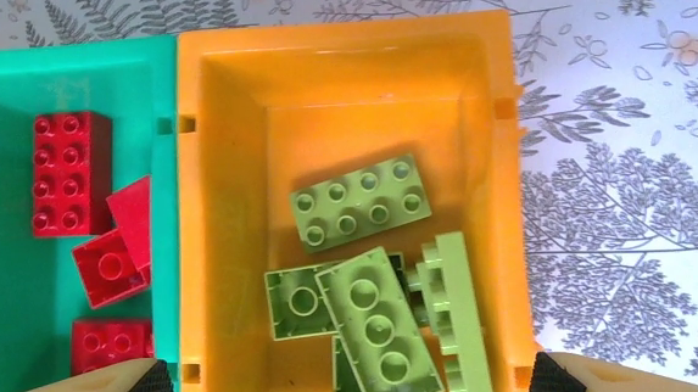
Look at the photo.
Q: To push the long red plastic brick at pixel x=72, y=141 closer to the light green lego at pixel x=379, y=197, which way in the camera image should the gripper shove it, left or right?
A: right
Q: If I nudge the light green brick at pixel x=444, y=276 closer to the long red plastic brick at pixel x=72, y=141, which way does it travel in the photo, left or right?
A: left
